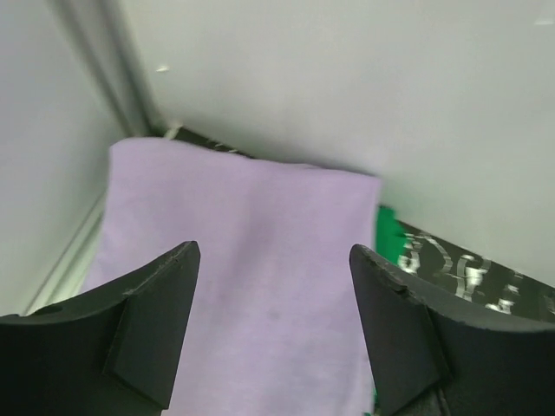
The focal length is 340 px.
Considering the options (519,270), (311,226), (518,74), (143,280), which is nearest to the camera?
(143,280)

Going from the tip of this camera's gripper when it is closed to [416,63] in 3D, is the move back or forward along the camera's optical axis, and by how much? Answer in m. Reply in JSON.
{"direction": "forward", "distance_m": 0.036}

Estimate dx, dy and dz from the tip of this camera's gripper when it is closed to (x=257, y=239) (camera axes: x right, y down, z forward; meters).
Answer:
(-0.016, 0.005, 0.136)

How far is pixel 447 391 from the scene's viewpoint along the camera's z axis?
6.7 centimetres

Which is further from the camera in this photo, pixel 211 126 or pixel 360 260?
pixel 211 126

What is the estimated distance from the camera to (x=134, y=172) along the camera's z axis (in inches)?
11.50

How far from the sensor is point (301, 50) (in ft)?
0.68

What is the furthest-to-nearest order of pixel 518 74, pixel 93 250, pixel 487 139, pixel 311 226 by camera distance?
pixel 93 250 → pixel 311 226 → pixel 487 139 → pixel 518 74

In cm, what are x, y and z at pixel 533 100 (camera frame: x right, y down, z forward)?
(13.6, -5.9, 17.8)

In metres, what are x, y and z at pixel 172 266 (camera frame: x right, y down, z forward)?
(-0.036, 0.019, 0.114)

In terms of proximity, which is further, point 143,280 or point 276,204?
point 276,204

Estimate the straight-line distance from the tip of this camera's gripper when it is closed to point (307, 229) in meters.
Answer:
0.14

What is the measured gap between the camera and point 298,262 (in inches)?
11.03

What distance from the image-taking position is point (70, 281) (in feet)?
0.98

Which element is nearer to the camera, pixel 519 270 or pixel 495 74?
pixel 495 74

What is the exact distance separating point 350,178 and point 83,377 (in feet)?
0.82

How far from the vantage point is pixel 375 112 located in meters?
0.23

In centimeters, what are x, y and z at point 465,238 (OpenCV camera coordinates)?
(19.0, 2.8, 34.2)

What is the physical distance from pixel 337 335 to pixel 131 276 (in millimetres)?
203

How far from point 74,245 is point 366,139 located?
0.28 metres

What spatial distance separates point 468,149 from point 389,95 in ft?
0.23

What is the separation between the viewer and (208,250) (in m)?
0.28

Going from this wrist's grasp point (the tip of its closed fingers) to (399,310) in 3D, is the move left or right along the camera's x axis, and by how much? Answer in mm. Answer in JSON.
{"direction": "right", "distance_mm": 35}

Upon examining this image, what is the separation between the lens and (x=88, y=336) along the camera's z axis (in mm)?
65

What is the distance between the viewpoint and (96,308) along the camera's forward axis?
0.248ft

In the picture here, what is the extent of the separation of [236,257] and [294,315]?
2.63 inches

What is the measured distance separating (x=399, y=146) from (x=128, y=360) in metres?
0.23
